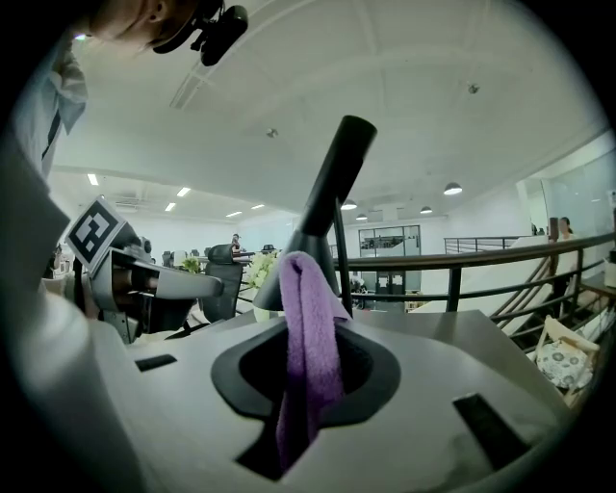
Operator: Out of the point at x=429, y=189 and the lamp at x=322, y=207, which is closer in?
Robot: the lamp at x=322, y=207
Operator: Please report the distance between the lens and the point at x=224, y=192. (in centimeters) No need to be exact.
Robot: 240 centimeters
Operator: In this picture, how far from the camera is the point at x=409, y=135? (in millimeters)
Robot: 2421 millimeters
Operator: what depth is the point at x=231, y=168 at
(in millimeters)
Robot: 2336 millimeters
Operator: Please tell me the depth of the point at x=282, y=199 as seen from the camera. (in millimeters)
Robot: 3755 millimeters
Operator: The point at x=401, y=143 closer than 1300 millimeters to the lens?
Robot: no
